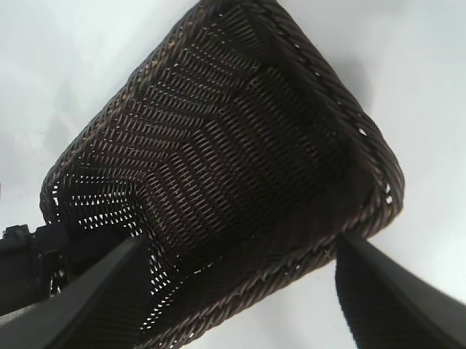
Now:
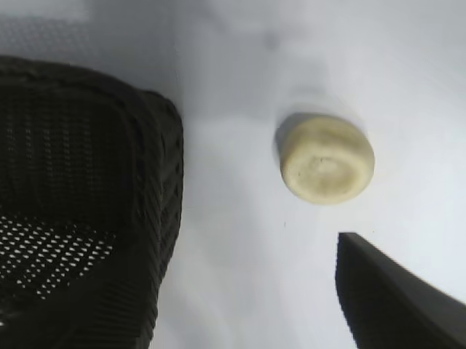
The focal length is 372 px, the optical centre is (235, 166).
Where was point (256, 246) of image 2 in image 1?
out of view
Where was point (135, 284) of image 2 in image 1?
on the gripper
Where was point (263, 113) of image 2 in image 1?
out of view
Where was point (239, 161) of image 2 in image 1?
out of view
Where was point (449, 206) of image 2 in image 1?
out of view
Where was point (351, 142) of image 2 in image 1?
out of view
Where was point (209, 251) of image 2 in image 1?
out of view
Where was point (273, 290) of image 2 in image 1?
out of view
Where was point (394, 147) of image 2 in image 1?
out of view
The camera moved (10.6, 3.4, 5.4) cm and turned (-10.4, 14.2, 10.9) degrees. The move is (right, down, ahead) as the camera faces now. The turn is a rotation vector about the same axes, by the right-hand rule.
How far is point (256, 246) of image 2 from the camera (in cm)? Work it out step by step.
In image 1: out of view, so can't triangulate
Depth ≈ 28.7 cm
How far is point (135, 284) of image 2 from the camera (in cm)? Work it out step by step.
In image 1: it moves with the camera, so can't triangulate
Depth ≈ 10.5 cm
